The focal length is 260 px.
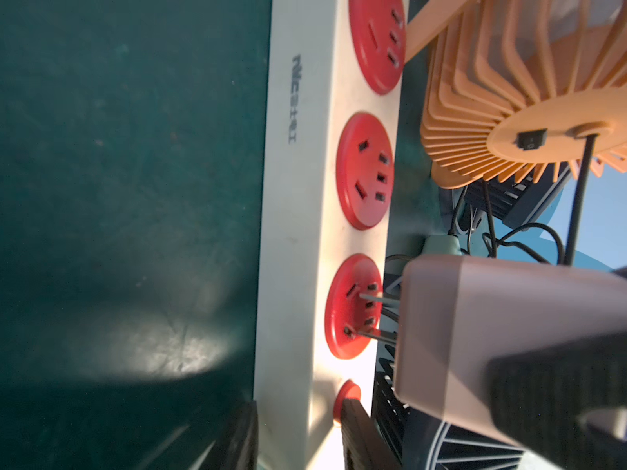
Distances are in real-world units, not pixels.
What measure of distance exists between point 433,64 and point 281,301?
123 mm

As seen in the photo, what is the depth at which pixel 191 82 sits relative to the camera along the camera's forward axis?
6.9 cm

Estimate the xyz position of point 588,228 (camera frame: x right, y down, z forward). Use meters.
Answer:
(0.489, -0.010, 0.492)

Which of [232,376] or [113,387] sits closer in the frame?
[113,387]

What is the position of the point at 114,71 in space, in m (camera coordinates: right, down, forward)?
(-0.043, -0.033, 0.056)

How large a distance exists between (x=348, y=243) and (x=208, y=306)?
0.153ft

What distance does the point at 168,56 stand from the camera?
0.064m

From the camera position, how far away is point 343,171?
0.243 feet

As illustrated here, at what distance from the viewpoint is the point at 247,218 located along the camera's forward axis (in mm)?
86

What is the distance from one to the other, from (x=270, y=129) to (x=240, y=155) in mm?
13

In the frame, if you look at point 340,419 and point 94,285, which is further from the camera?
point 340,419

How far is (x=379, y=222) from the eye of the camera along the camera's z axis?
0.313 ft

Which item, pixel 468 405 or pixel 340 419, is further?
pixel 340 419

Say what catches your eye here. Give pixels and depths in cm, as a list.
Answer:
- pink plug (498, 338): 6.4 cm

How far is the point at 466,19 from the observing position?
104mm

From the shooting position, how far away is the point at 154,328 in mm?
68

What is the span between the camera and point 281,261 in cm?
8.2
